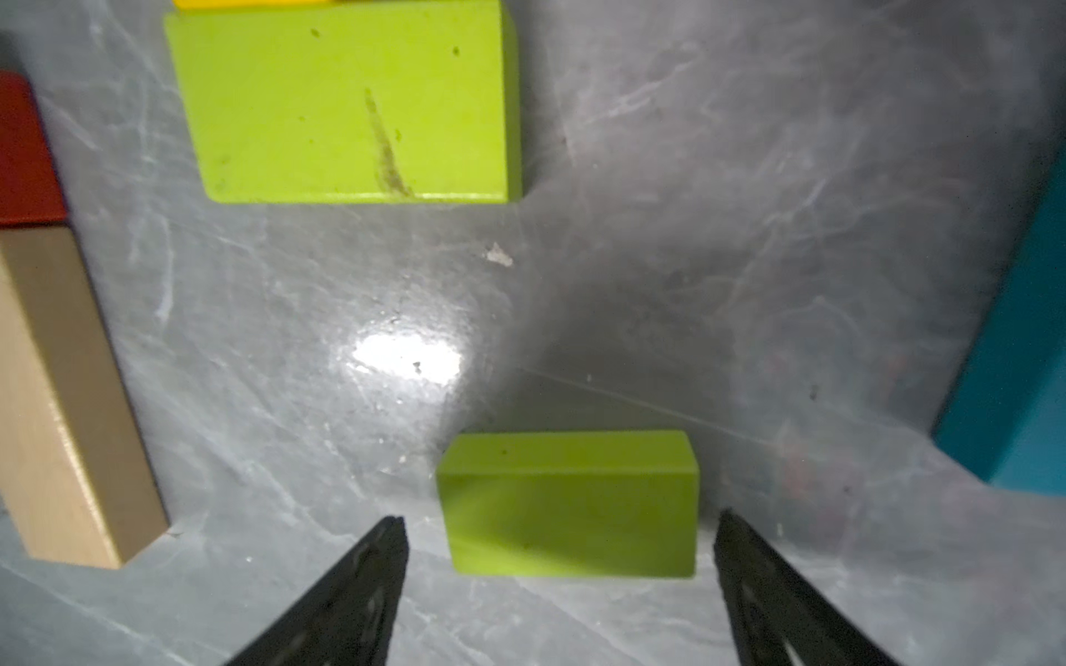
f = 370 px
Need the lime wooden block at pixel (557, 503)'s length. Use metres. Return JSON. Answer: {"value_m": 0.06}
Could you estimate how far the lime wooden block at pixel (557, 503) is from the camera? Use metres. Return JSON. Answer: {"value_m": 0.08}
